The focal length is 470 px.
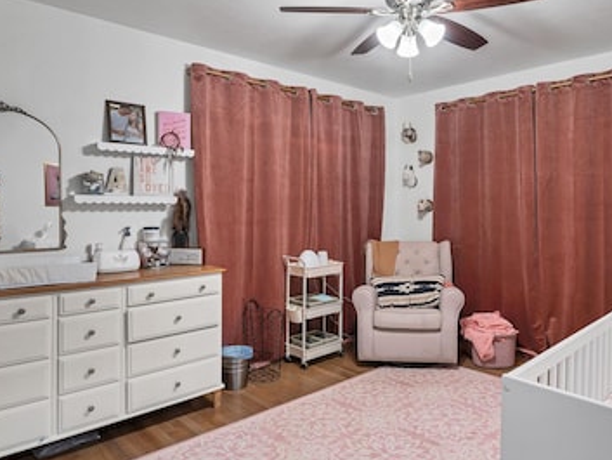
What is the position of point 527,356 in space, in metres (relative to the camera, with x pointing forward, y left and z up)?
(3.56, -1.77, -1.00)

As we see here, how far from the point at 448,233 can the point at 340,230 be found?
982mm

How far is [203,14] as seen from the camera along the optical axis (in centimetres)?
277

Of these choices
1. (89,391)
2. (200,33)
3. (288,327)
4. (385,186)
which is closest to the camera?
(89,391)

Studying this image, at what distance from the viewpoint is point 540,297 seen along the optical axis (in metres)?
3.46

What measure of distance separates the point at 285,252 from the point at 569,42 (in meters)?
2.54

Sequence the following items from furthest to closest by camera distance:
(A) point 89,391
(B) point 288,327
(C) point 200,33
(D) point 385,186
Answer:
1. (D) point 385,186
2. (B) point 288,327
3. (C) point 200,33
4. (A) point 89,391

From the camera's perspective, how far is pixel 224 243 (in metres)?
3.45

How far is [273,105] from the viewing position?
364cm

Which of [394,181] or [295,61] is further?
[394,181]

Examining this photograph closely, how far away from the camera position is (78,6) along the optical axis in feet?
9.09

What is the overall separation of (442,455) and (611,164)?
2.26 meters

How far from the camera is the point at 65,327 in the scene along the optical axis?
8.15 feet

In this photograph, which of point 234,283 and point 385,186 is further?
point 385,186

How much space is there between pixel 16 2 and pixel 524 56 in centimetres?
316

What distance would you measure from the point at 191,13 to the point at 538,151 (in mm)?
2621

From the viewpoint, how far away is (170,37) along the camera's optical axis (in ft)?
10.5

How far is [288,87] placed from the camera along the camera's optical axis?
3.74 metres

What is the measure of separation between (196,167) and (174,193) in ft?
0.76

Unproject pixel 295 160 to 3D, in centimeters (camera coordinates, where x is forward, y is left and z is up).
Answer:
(381, 6, 57)

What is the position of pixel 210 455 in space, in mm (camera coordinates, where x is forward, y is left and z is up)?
(2412, 439, -1086)

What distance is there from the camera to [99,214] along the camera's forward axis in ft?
10.0
